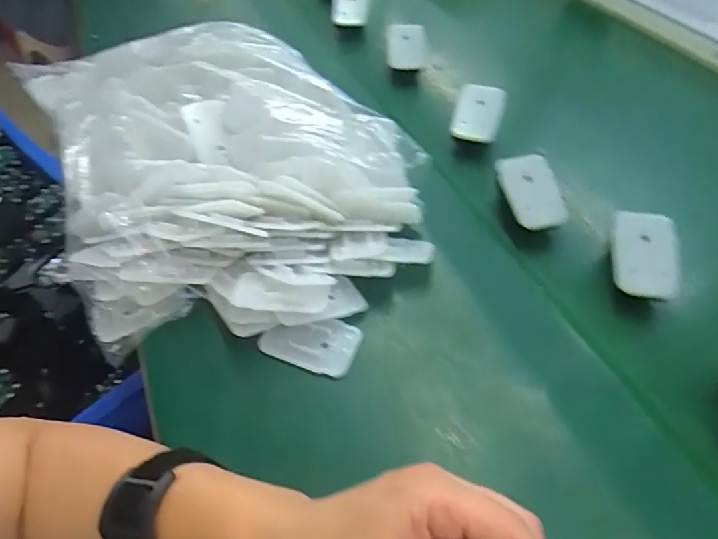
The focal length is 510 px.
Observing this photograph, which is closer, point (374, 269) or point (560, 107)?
point (374, 269)

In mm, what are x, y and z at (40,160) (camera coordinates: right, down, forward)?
(-429, -146, 690)

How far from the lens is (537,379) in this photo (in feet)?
1.120

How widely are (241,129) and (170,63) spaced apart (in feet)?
0.340

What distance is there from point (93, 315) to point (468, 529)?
31.9cm

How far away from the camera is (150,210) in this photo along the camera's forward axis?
1.309 ft

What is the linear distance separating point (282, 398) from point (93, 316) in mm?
161

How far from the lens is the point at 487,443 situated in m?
0.326

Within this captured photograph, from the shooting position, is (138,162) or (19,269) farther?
(19,269)

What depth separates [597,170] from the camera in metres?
1.381

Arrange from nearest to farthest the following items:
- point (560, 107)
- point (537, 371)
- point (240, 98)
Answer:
point (537, 371)
point (240, 98)
point (560, 107)

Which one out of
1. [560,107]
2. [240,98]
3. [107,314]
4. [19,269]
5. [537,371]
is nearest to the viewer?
[537,371]

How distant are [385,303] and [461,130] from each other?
197mm

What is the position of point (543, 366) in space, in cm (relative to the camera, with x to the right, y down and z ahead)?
(12.5, 6.6, 34.8)

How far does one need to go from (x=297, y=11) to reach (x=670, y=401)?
767mm

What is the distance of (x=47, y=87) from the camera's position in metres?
0.481

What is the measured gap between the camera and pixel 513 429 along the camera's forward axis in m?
0.326

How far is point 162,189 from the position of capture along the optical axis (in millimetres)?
406

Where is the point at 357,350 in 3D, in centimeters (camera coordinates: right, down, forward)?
(-0.1, 5.9, 37.4)

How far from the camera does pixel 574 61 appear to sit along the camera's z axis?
3.776 feet

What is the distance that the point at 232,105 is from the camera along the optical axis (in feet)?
1.426

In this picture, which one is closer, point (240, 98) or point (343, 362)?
point (343, 362)

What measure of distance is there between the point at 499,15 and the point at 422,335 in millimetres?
943
